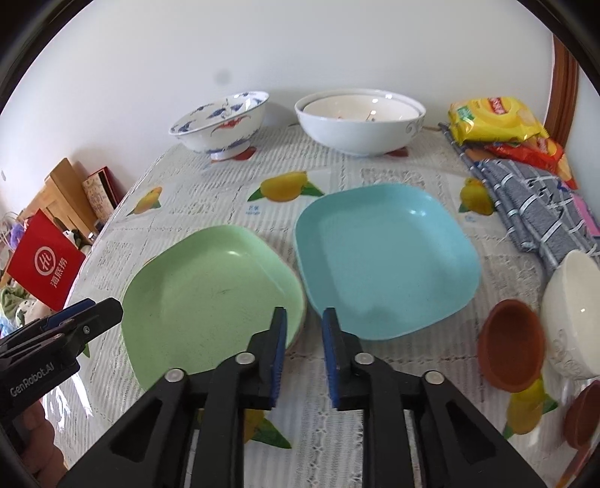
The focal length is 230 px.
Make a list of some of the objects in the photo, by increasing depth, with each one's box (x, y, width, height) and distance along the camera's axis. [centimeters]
1. green plate: [122, 226, 183, 164], 18.2 cm
2. blue plate: [295, 184, 186, 156], 18.7 cm
3. white bowl: [295, 89, 131, 67], 22.5 cm
4. white bowl: [169, 92, 100, 68], 27.4 cm

